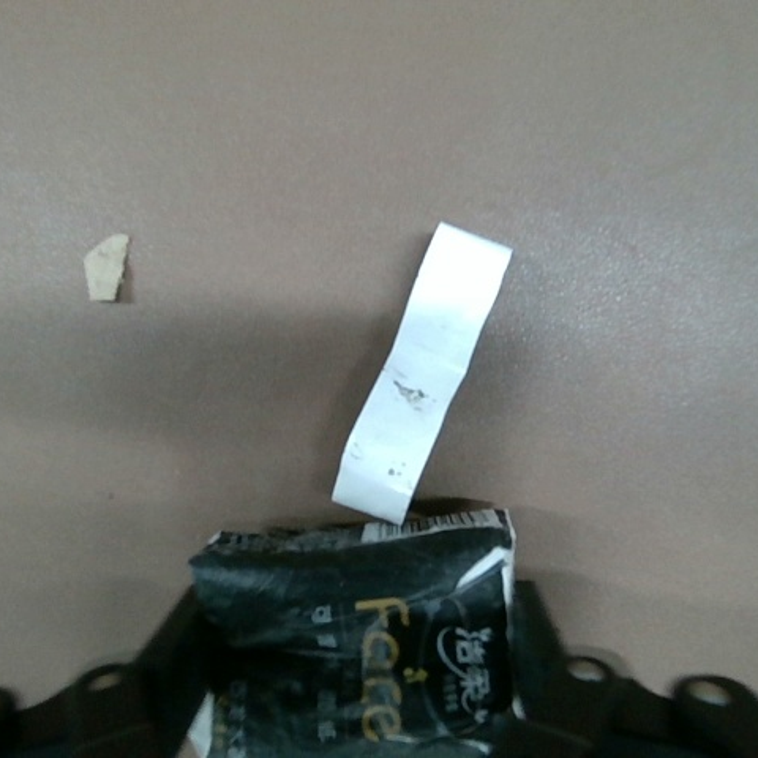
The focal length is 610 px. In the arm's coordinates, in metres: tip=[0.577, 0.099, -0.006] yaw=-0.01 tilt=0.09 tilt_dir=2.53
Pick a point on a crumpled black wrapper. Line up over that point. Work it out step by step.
Crumpled black wrapper: at (370, 632)
Going straight down, the gripper lands at: (363, 603)
Offset right in the image ~ 0.006 m
Offset up in the image ~ 0.007 m (as if seen from straight overhead; perspective puts the point's pixel below the landing spot)
Image right, in the arm's axes = (cos(yaw), sin(yaw)) = (cos(-0.01), sin(-0.01)) = (1.000, -0.010)
Image up, in the arm's axes = (-sin(yaw), cos(yaw)) = (0.010, 1.000)
Move = offset right * image right + offset up * image up = 0.006 * (1.000, -0.010) + 0.007 * (0.010, 1.000) = (0.006, 0.007) m
Goal = tip + move = (0.577, 0.099) + (0.006, 0.007) = (0.583, 0.106) m
Length of the move = sqrt(0.006**2 + 0.007**2) = 0.009 m
Lined up before moving (within 0.02 m)? 0.009 < 0.02, so yes
